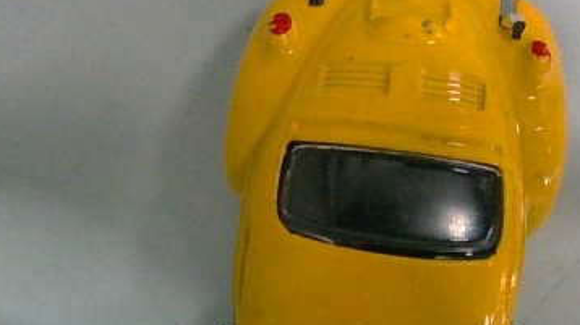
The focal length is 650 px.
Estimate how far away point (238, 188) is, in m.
0.089
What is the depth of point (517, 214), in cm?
7.8
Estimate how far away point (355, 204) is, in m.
0.076
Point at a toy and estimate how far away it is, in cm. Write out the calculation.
Position in the image: (381, 270)
Edges: (239, 217), (522, 264)
Size in pixels = √((522 − 239)² + (264 − 217)²) = 287 px
Physical size ≈ 3.5 cm
Distance from the camera = focal length × physical size ÷ size in pixels = 650 × 3.5 ÷ 287 = 7.9 cm
